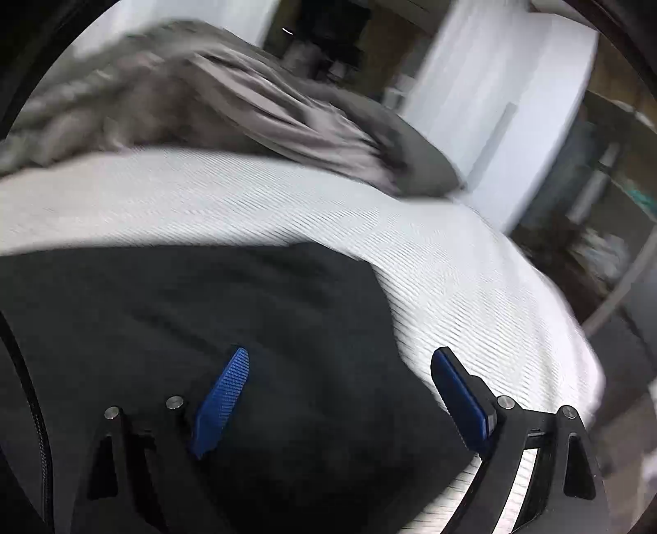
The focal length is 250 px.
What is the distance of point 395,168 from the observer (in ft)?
2.127

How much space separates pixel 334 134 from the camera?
563 mm

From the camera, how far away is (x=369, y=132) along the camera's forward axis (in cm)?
61.8

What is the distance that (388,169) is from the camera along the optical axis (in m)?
0.659

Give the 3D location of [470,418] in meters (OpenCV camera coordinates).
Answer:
(0.047, 0.049, 0.070)

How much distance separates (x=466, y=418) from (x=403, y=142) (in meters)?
0.684

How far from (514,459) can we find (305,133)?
62.7 centimetres

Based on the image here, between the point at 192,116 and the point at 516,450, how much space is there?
2.213 ft

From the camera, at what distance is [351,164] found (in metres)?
0.622

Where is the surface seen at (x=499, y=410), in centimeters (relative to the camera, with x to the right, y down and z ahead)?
(5.5, 4.4, 6.4)

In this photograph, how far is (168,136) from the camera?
1.377 ft

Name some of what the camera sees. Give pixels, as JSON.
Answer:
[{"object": "white wall panel", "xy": [493, 103]}, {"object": "bare mattress", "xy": [472, 279]}, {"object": "duvet", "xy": [205, 90]}, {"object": "pants", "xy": [205, 295]}]

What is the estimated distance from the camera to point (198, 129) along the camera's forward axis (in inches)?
17.79

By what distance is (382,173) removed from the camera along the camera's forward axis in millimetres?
661

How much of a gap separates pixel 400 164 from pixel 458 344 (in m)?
0.515
